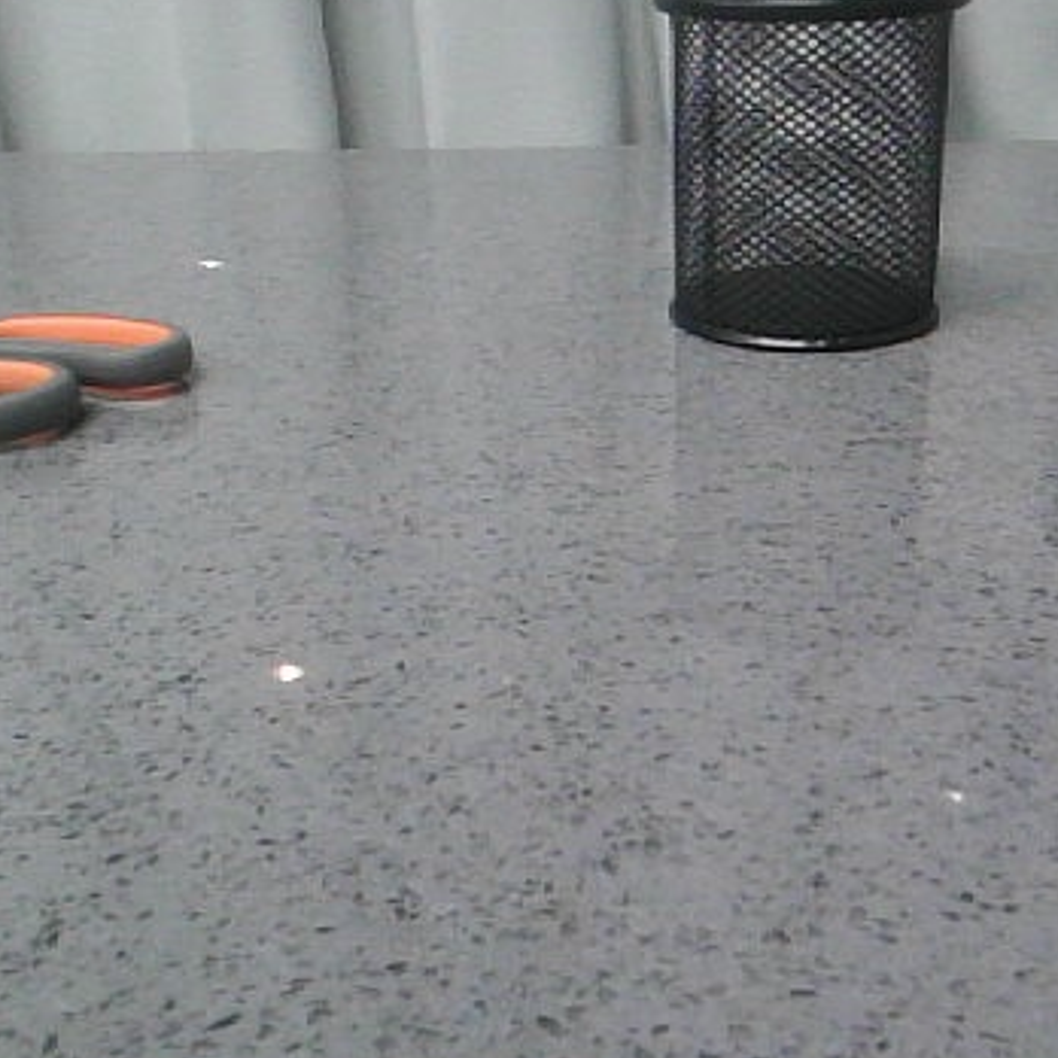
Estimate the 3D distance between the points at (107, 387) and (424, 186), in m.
0.381
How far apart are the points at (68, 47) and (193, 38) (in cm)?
8.6
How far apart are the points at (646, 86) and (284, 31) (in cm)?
17.9
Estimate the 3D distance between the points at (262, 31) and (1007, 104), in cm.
35.8
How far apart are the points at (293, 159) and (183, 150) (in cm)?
7.1
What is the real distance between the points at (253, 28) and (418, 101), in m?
0.086
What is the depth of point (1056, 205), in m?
0.752
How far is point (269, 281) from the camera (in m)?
0.719
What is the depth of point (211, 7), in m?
0.676
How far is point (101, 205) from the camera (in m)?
0.751
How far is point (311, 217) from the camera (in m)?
0.714
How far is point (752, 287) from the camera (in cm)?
42.3
